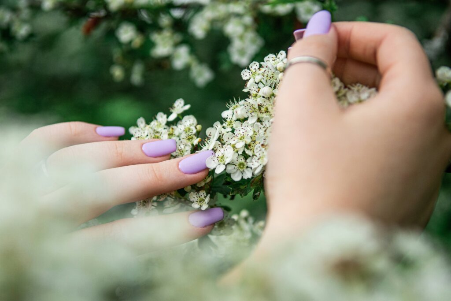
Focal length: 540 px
Q1. Of the two, the surface at column 252, row 125 and the silver ring, which is closest to the camera?
A1. silver ring

Q2. how far away is the surface at column 354, row 197 from the camera in this shot
Use cm.
A2. 23.5

Q3. Give me the direct distance from the silver ring near column 309, row 61 to the surface at column 252, row 125. Use cm.
A3. 6.0

Q4. Guess how far the surface at column 397, row 165 is from the lens. Use cm.
A4. 24.1

Q5. I'd like the distance from the camera to the surface at column 375, row 119. Use cm.
A5. 24.0

